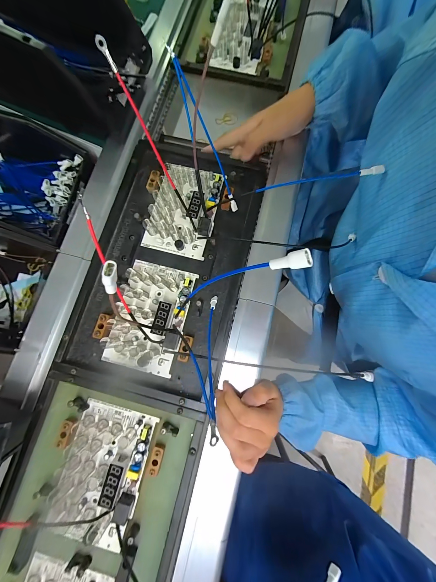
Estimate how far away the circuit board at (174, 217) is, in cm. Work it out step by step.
Edges: (189, 167), (167, 252)
Actual size ≈ 12.4 cm
Size in pixels = sqrt((189 - 167)^2 + (252 - 167)^2) = 88 px
Focal length ≈ 220 px
Depth = focal length * actual size / size in pixels = 220 * 12.4 / 88 = 31.0 cm
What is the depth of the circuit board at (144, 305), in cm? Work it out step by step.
Edges: (162, 265), (135, 369)
Actual size ≈ 13.6 cm
Size in pixels = sqrt((162 - 135)^2 + (369 - 265)^2) = 107 px
Depth = focal length * actual size / size in pixels = 220 * 13.6 / 107 = 28.0 cm
